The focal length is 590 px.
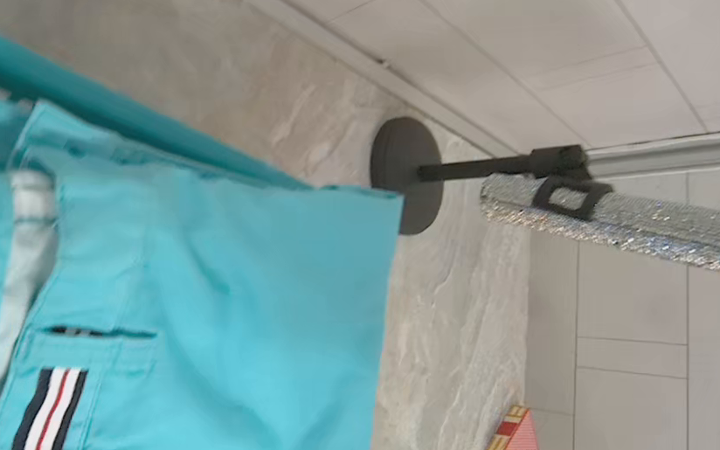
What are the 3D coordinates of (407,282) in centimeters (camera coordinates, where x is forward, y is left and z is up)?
(61.3, -4.3, -5.4)

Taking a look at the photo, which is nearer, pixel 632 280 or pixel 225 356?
pixel 225 356

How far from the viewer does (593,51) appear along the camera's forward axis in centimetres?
58.1

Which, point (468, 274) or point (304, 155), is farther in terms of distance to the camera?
point (468, 274)

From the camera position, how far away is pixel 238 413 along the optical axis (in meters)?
0.26

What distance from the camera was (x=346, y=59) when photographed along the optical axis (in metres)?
0.53

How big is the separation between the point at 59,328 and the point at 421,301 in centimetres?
47.2

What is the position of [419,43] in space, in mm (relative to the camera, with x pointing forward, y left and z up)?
(563, -51, 160)

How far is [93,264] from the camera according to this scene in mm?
190

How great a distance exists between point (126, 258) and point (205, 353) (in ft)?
0.20

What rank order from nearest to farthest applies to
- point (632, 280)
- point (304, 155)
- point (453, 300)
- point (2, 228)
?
1. point (2, 228)
2. point (304, 155)
3. point (453, 300)
4. point (632, 280)

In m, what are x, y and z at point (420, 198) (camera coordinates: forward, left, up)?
(0.606, -0.055, 0.025)

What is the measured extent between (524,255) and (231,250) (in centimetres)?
65.7

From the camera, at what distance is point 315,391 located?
285 millimetres

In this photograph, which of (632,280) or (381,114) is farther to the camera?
(632,280)

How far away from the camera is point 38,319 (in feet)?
0.60

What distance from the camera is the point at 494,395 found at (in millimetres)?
756

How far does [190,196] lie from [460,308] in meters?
0.52

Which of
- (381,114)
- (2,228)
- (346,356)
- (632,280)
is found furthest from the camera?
(632,280)

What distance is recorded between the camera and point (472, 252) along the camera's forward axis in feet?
2.37

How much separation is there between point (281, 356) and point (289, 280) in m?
0.03

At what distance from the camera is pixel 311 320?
275 millimetres

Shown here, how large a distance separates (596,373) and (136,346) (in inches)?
30.68
